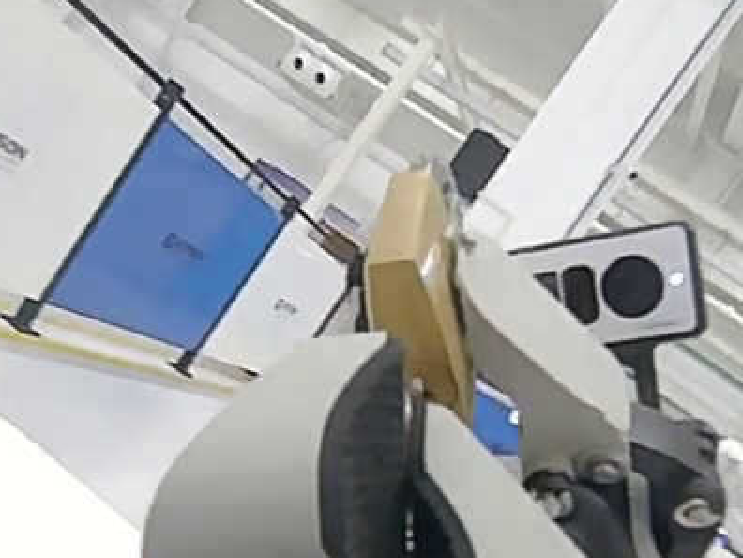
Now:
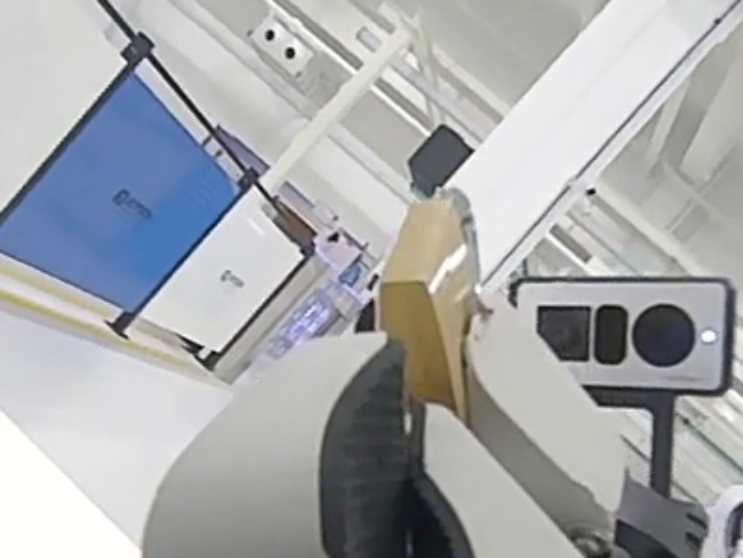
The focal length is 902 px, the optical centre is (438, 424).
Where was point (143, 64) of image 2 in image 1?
[175, 109]
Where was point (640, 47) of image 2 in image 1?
[667, 24]
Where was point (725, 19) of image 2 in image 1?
out of view
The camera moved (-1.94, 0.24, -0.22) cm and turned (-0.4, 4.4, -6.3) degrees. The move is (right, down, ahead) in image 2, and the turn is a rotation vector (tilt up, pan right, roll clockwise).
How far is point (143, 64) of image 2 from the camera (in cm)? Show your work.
Same point in image 1: (175, 109)
Lens distortion: small
Corrected for the turn = (175, 109) rotated by (0.4, -4.4, 6.3) degrees = (135, 63)
Disparity in x = 135 - 143 = -8 px, too small to triangulate
Depth ≈ 336.2 cm
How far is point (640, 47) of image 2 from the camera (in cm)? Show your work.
Same point in image 1: (667, 24)
Lens distortion: small
Corrected for the turn = (667, 24) rotated by (0.4, -4.4, 6.3) degrees = (637, 47)
Disparity in x = 637 - 640 = -3 px, too small to triangulate
Depth ≈ 610.6 cm
